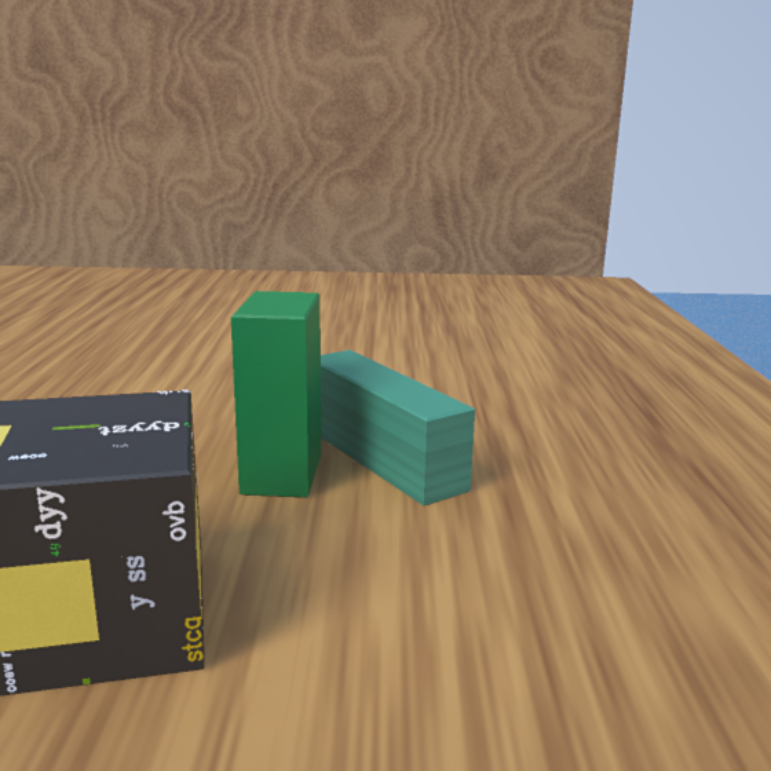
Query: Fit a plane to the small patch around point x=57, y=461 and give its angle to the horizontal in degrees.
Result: 0°
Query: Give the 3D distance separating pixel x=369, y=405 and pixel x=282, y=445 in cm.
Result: 3.8 centimeters
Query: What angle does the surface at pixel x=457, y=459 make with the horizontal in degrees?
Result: 90°
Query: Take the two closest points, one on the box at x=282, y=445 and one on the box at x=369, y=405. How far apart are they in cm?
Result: 0.8 centimeters
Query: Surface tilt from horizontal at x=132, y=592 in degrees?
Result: 90°
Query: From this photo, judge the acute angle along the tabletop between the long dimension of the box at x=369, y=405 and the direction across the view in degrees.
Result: 56°
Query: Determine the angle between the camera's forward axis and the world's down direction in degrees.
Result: 70°
